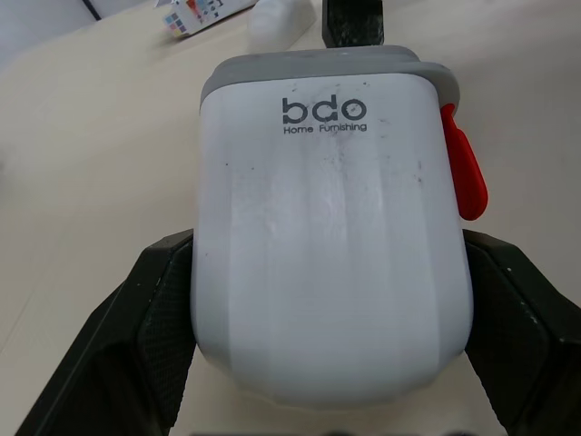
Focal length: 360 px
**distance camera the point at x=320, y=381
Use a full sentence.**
The z-distance from the camera to the point at x=320, y=381 is 6.6 cm.

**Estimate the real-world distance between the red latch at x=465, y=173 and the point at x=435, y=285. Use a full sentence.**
The straight-line distance between the red latch at x=465, y=173 and the point at x=435, y=285 is 3.3 cm.

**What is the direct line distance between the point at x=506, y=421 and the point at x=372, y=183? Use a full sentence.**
As the crow flies, the point at x=506, y=421 to the point at x=372, y=183 is 5.3 cm.

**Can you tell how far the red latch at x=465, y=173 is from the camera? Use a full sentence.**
The depth of the red latch at x=465, y=173 is 8.5 cm.

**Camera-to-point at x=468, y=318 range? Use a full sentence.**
The range from the camera to the point at x=468, y=318 is 7.0 cm.

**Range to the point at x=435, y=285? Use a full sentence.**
Along the camera's viewing axis, the point at x=435, y=285 is 6.8 cm out.

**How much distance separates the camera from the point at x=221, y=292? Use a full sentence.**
Looking through the camera, the point at x=221, y=292 is about 7.0 cm away.

